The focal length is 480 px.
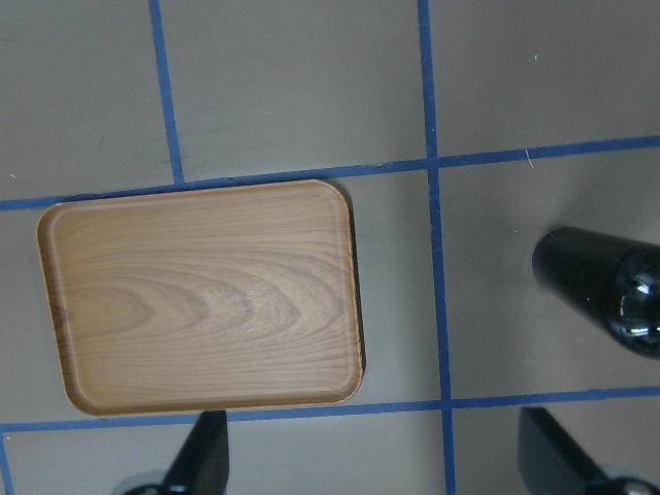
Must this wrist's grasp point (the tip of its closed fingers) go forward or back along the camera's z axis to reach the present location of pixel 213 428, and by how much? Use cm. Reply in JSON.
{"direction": "back", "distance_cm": 2.6}

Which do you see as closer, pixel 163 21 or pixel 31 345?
pixel 163 21

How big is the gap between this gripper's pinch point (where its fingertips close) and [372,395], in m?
0.341

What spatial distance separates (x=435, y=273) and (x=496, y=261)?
59 millimetres

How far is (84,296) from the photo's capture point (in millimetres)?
487

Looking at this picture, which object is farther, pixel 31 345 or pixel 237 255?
pixel 31 345

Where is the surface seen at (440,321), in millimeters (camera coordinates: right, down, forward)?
(105, 74, 470)

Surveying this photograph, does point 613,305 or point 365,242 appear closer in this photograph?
point 613,305

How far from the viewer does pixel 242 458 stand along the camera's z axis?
19.98 inches

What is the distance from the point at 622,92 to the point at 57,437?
0.665m

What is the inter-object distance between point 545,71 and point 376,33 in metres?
0.154

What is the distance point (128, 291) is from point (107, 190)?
103mm

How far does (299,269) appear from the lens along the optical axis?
1.536 ft

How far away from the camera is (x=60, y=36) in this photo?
0.449 metres

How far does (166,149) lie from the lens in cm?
46.0

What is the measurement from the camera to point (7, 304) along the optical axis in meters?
0.496

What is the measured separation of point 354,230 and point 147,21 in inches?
10.77

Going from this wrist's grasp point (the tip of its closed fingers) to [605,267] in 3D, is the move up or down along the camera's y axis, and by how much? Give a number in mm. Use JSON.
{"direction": "up", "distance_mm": 44}

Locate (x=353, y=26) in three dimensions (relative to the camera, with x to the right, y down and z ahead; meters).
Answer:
(0.017, -0.199, 0.431)

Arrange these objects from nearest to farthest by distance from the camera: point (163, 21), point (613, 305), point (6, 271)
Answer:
1. point (613, 305)
2. point (163, 21)
3. point (6, 271)

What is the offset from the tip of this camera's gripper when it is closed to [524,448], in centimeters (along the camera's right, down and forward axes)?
(4.5, 0.2, -1.7)

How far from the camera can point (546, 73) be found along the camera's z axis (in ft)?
1.400

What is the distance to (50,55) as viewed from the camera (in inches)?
17.82

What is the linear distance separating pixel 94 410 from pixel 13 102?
32.3 centimetres

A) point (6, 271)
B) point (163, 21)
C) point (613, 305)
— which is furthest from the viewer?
point (6, 271)

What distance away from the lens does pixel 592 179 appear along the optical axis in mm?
440

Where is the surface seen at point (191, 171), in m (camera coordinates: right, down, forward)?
(-0.139, -0.072, 0.462)
